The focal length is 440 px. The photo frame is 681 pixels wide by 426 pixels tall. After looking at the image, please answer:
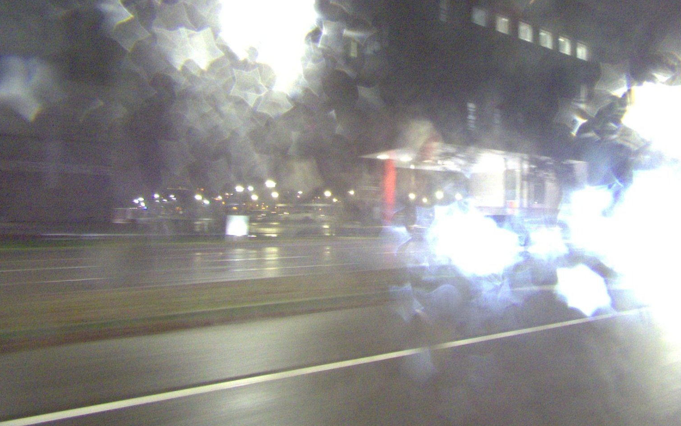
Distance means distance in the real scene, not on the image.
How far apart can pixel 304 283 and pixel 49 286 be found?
458 centimetres

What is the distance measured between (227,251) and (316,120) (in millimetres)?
10068

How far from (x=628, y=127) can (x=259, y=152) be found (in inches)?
1335

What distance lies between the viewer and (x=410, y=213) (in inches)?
1375

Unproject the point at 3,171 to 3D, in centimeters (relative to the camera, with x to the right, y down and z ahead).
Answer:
(-2720, -326, 3775)

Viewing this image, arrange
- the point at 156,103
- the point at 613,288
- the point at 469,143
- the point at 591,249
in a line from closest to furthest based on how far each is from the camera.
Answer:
1. the point at 613,288
2. the point at 591,249
3. the point at 156,103
4. the point at 469,143

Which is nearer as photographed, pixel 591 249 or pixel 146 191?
pixel 591 249

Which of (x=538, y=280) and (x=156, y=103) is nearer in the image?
(x=538, y=280)

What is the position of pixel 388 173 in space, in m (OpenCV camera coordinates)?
(5.33, -4.18, 47.85)

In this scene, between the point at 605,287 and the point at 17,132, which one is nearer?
the point at 605,287

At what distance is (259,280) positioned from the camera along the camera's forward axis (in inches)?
291

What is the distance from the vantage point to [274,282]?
7175 mm

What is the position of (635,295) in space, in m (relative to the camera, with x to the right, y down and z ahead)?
(5.06, 1.36, 7.27)

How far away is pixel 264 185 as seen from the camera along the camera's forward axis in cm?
3027

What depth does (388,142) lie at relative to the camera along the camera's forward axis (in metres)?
41.5

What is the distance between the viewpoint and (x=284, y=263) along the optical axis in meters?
11.5

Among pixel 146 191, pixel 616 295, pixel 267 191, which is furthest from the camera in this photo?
pixel 267 191

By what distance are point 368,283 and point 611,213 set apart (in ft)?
169

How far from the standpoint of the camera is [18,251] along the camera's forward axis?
53.9ft

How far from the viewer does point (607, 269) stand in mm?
10007

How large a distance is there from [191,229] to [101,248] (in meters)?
9.57

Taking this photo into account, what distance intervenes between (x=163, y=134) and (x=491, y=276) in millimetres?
16543

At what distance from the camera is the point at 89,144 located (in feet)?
133
